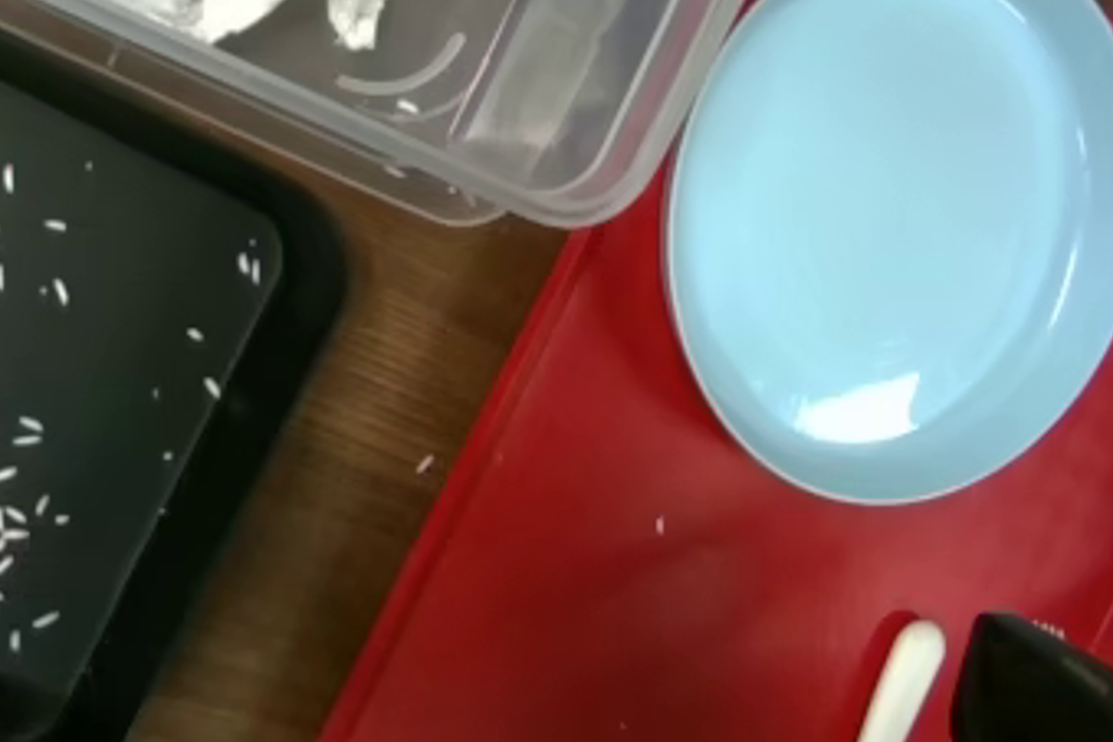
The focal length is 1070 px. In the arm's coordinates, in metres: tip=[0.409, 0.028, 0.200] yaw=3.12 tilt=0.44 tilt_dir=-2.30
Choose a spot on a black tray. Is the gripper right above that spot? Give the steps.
Black tray: at (201, 254)
Where the gripper would land: (223, 322)
Gap right in the image ≈ -0.006 m
Gap up in the image ≈ 0.019 m
Image right, in the arm's axes = (cos(yaw), sin(yaw)) = (cos(3.12), sin(3.12)) = (-1.000, 0.022)
Image up, in the arm's axes = (-sin(yaw), cos(yaw)) = (-0.022, -1.000)
Move = gap right × image right + gap up × image up = -0.006 × (-1.000, 0.022) + 0.019 × (-0.022, -1.000) = (0.006, -0.019) m
New position = tip + move = (0.409, 0.028) + (0.006, -0.019) = (0.415, 0.009) m
Length of the move = √(0.006² + (-0.019)²) = 0.01992 m
Lined up (within 0.02 m)? 0.01992 < 0.02, so yes
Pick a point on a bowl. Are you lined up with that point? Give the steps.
Bowl: at (911, 178)
Where the gripper would land: (223, 322)
Gap right in the image ≈ 0.224 m
Gap up in the image ≈ 0.039 m
Image right, in the arm's axes = (cos(yaw), sin(yaw)) = (cos(3.12), sin(3.12)) = (-1.000, 0.022)
Image up, in the arm's axes = (-sin(yaw), cos(yaw)) = (-0.022, -1.000)
Move = gap right × image right + gap up × image up = 0.224 × (-1.000, 0.022) + 0.039 × (-0.022, -1.000) = (-0.225, -0.034) m
New position = tip + move = (0.409, 0.028) + (-0.225, -0.034) = (0.184, -0.006) m
Length of the move = √((-0.225)² + (-0.034)²) = 0.228 m
Lined up (within 0.02 m)? 0.228 ≥ 0.02, so no
